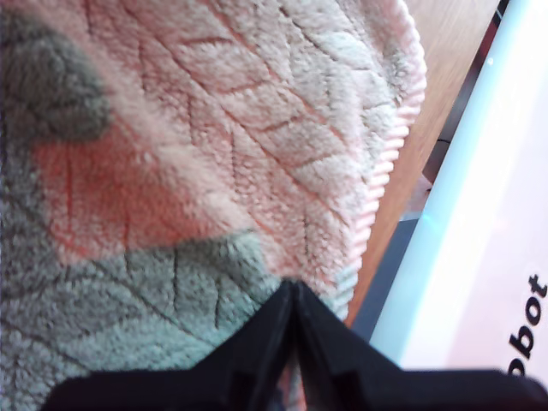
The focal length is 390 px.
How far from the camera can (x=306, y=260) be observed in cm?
13.2

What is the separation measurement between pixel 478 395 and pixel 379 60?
0.425ft

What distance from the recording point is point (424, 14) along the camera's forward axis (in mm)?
177

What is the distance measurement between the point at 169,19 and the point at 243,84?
0.03 m

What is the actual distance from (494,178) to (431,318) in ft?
0.27

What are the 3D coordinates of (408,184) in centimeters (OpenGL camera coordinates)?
(5.5, 1.1, -16.7)

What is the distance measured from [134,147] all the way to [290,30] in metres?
0.07

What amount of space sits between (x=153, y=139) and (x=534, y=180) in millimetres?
208

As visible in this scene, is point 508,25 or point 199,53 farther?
point 508,25

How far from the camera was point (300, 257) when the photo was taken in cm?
13.1

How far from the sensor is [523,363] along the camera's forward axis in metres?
0.20

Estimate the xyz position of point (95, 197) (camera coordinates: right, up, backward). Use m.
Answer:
(-0.049, 0.003, -0.104)

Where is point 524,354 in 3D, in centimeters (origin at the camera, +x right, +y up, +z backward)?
(12.8, -7.6, -20.3)

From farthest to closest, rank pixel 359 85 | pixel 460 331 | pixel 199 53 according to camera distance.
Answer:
pixel 460 331, pixel 359 85, pixel 199 53

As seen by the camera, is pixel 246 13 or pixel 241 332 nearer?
pixel 241 332

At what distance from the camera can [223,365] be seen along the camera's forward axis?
0.265 ft

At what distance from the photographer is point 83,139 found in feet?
0.33

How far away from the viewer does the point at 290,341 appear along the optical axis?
4.69 inches

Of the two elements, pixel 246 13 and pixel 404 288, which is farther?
pixel 404 288

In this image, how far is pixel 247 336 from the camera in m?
0.09

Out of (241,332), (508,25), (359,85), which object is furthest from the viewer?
(508,25)

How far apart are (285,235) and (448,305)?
9.3cm

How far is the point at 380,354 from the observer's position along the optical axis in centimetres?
8.5
